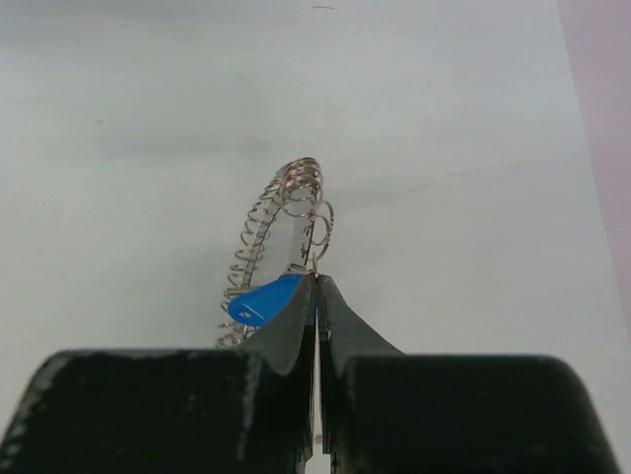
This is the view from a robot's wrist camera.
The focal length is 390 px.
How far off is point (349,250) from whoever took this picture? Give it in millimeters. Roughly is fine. 367
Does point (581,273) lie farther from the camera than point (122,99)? Yep.
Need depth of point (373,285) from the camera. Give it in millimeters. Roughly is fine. 373
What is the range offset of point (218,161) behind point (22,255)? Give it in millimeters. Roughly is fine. 60
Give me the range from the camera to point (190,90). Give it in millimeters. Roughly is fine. 323
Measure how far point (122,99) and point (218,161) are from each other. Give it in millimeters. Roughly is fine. 86
